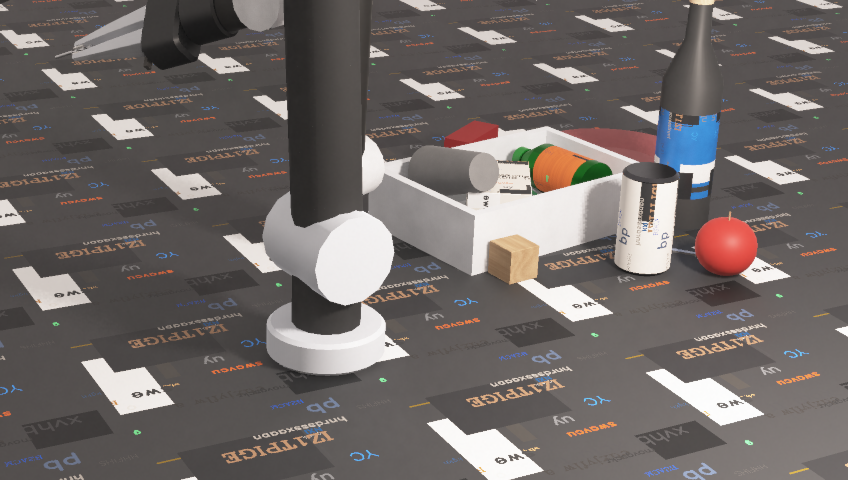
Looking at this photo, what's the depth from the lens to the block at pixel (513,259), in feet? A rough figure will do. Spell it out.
six feet
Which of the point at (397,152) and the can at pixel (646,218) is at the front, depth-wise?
the can at pixel (646,218)
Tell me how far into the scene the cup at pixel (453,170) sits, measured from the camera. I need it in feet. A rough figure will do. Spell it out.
six feet
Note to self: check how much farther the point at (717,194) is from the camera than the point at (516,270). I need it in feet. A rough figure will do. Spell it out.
one foot
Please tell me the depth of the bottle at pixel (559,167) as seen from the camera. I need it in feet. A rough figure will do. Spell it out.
seven feet
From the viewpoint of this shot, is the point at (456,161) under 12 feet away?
yes
